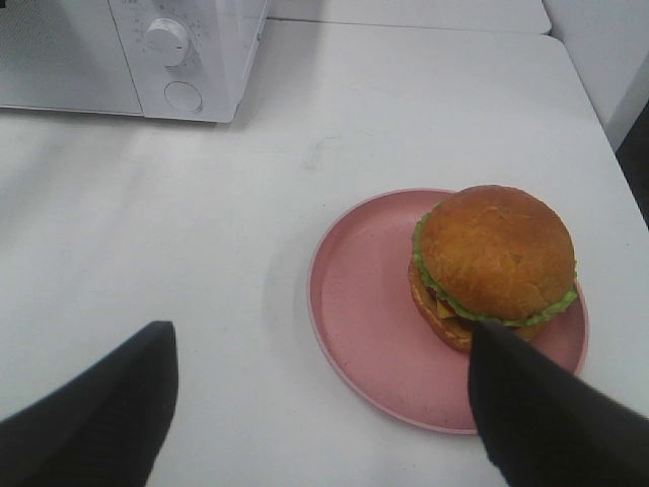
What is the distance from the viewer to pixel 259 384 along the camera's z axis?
366 mm

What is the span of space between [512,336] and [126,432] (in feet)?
0.254

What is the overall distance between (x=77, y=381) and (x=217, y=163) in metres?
0.438

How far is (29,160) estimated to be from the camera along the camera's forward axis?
1.658 ft

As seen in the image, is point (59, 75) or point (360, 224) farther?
point (59, 75)

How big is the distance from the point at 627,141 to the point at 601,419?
0.581 m

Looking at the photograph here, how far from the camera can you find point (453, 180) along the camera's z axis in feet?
1.648

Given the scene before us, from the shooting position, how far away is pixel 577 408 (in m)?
0.082

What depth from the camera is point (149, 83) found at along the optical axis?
494 mm

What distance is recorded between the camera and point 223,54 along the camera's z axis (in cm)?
46.5

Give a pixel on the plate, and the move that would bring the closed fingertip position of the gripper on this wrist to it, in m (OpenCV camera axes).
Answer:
(355, 294), offset (0.024, 0.026, 0.287)

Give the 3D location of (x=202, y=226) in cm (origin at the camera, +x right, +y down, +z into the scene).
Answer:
(-11.1, 0.2, 45.7)

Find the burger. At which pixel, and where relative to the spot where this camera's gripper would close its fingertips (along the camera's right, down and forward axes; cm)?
(494, 259), offset (10.8, -0.9, 20.5)

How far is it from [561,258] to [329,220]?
0.205m

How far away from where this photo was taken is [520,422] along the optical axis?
3.79 inches

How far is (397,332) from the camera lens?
1.272 ft

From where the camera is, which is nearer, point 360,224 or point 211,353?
point 211,353

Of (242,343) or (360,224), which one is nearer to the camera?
(242,343)

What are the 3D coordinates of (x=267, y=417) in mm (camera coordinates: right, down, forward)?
(-40, 134, 351)
